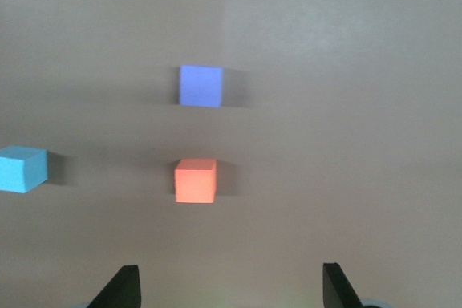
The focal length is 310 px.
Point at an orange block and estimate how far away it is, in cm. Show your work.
Position in the image: (195, 181)
Endpoints: (195, 159), (195, 203)
Span in pixels = 203 − 159 = 44 px
Physical span ≈ 8.0 cm
Depth = focal length × physical span / span in pixels = 310 × 8.0 / 44 = 56.4 cm
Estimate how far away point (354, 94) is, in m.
0.545
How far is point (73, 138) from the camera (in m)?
0.559
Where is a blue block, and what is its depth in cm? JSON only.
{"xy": [20, 168], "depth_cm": 50.5}
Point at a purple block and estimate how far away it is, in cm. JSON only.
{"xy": [201, 86], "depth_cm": 47.3}
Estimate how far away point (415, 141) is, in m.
0.575
